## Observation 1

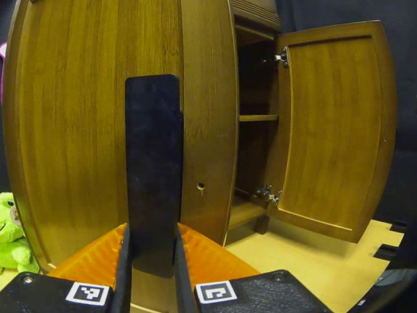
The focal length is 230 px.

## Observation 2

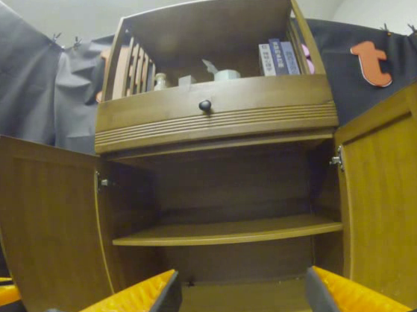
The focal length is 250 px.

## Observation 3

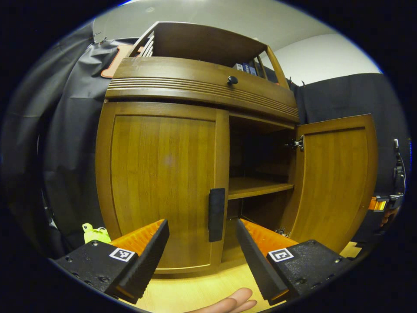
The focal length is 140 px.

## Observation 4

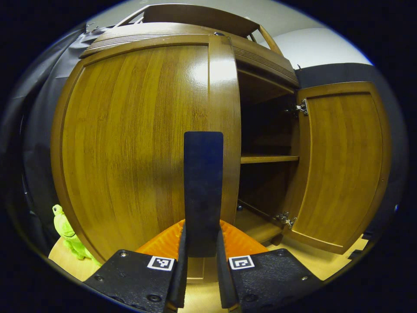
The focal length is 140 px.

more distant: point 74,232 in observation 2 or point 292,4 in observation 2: Point 292,4 in observation 2
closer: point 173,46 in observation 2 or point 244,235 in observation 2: Point 244,235 in observation 2
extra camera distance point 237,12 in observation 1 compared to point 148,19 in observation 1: 23 centimetres
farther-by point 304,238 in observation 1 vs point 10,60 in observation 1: 43 centimetres
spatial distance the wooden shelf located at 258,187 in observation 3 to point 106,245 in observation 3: 38 centimetres
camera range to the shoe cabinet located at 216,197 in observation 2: 95 centimetres
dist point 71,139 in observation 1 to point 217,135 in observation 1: 13 centimetres
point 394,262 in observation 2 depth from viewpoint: 27 centimetres
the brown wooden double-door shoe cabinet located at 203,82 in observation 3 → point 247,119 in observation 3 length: 15 centimetres
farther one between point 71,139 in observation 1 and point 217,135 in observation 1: Point 71,139 in observation 1
